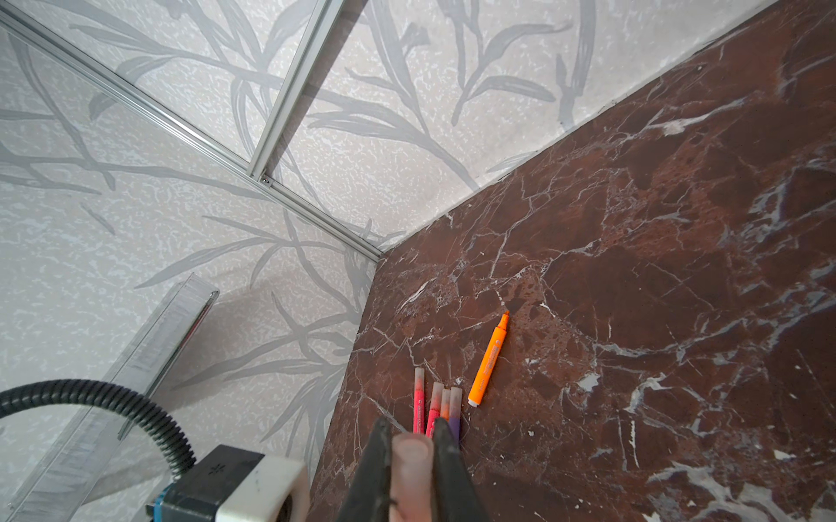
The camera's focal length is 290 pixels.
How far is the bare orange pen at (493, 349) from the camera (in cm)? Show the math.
Real size ~ 12.2 cm
Edges: (472, 405), (508, 311)
Apparent size = sqrt((508 - 472)**2 + (405 - 311)**2) = 101 px
Distance = focal length * real size / apparent size = 290 * 12.2 / 101 = 35.0 cm
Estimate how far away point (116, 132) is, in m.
0.616
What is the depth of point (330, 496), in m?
0.525
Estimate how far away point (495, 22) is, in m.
0.422
